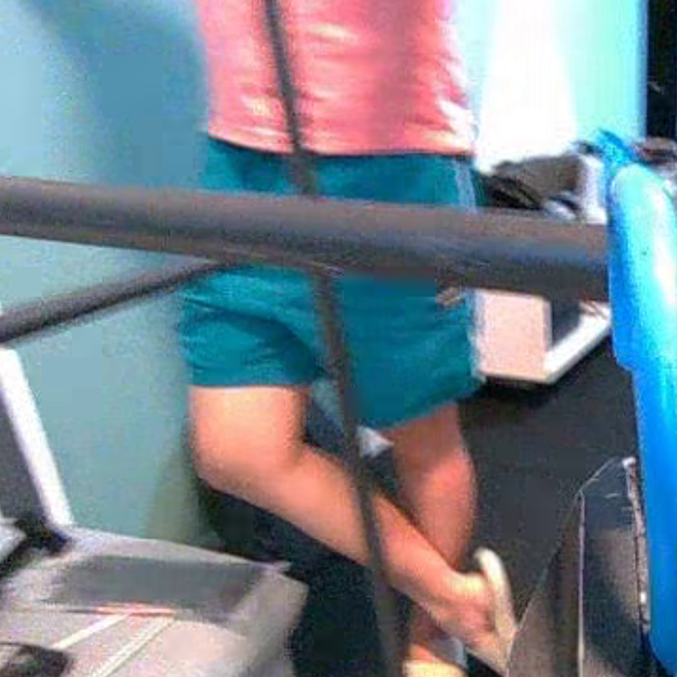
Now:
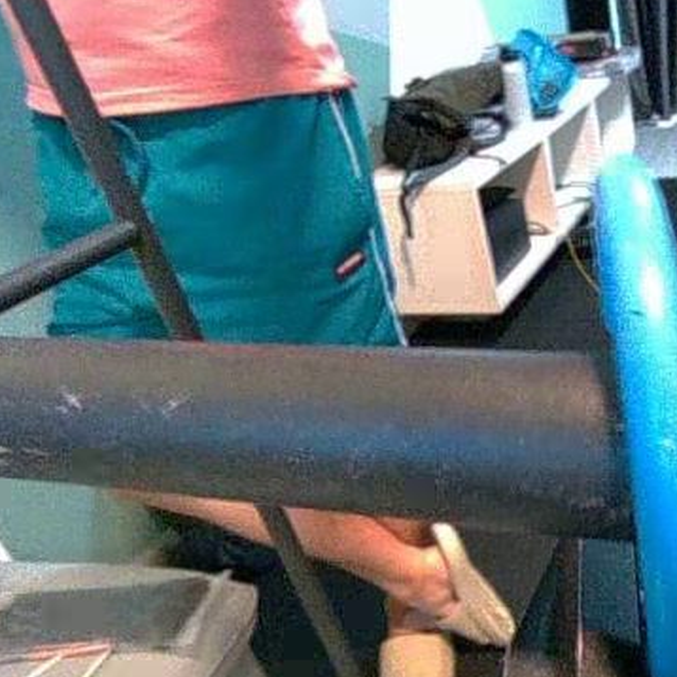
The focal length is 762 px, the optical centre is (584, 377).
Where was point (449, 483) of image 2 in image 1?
moved
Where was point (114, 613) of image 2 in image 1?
[178, 584]
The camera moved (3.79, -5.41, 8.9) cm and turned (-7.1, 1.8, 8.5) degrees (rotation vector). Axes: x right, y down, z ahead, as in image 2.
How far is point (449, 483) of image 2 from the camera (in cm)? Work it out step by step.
Match in image 1: it moved, so can't triangulate
Depth by eye ~ 8.7 cm
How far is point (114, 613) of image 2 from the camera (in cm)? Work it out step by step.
Match in image 1: (178, 584)
Lens distortion: small
With the camera's turn undone = (178, 584) rotated by (7.1, -1.8, -8.5) degrees = (188, 546)
Parallax in x = 188 - 114 = 74 px
Pixels from centre = 188 - 584 = -396 px
Depth = (focal length * move right - pixels from centre * move ahead) / parallax = (762 * 3.79 - (-396) * 8.9) / 74 = (2887.98 - (-3524.4)) / 74 = 6412.38 / 74 = 86.7 cm
